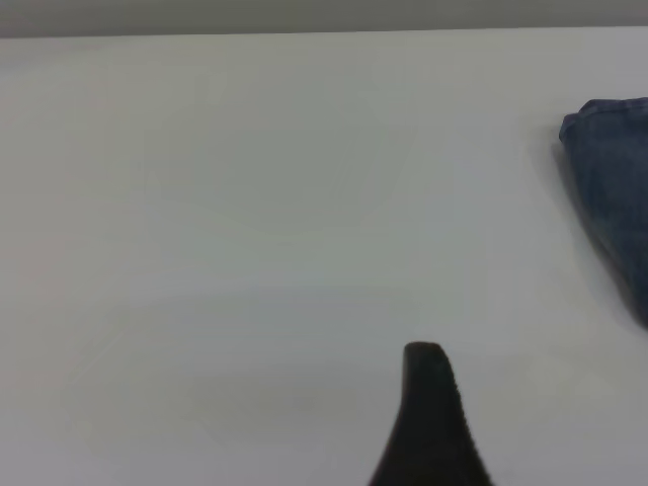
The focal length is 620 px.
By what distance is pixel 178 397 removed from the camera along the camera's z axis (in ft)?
1.478

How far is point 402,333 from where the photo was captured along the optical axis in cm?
48.3

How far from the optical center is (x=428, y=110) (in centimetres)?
63.3

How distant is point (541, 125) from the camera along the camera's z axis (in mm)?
623

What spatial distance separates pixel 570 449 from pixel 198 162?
0.395m

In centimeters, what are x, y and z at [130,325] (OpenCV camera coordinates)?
(-15.5, 5.8, 48.4)

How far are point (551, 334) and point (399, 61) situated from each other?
0.349 meters

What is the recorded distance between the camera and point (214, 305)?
1.626 feet

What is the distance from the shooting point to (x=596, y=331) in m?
0.487

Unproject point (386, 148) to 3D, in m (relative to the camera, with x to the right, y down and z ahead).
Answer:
(0.054, -0.100, 0.602)

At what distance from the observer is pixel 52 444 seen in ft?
1.409

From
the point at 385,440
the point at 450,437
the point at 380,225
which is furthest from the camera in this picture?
the point at 380,225

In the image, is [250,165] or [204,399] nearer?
[204,399]

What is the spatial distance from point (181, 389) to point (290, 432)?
8.6 cm

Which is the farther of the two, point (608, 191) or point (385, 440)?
point (608, 191)

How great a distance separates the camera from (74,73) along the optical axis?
0.658m

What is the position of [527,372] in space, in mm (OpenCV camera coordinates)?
(147, 91, 466)

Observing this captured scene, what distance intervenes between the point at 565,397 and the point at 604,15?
52.7cm

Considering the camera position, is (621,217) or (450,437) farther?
(621,217)

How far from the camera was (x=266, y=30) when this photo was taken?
0.741 meters

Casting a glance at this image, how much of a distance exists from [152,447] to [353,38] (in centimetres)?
48.6

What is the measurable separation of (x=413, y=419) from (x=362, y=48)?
0.649 m

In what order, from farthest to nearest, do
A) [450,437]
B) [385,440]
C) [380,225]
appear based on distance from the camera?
[380,225] > [385,440] > [450,437]
